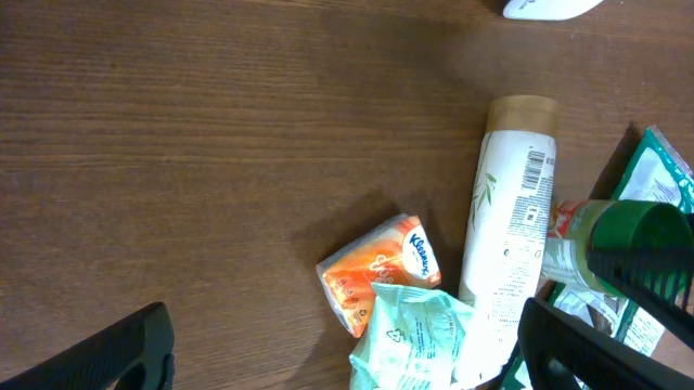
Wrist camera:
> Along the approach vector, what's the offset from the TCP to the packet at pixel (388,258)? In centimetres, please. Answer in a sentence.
For the fingertips to be even with the packet at pixel (388,258), the arm must advance 11.5 cm.
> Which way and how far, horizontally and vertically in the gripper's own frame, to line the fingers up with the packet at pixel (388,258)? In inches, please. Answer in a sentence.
The sideways and vertical offset from the gripper's axis to the packet at pixel (388,258) is 1.0 in right and 2.5 in down.
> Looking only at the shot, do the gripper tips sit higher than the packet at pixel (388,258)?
No.
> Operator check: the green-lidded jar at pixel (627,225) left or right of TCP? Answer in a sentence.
In this image, the green-lidded jar at pixel (627,225) sits on the gripper's right.
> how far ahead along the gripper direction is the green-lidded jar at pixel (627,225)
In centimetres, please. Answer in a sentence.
Ignoring sideways offset, the green-lidded jar at pixel (627,225) is ahead of the fingertips along the gripper's pointing direction by 12.0 cm.
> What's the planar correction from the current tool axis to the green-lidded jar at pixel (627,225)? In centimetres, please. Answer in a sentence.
The sideways and vertical offset from the gripper's axis to the green-lidded jar at pixel (627,225) is 17.8 cm right and 4.2 cm down.
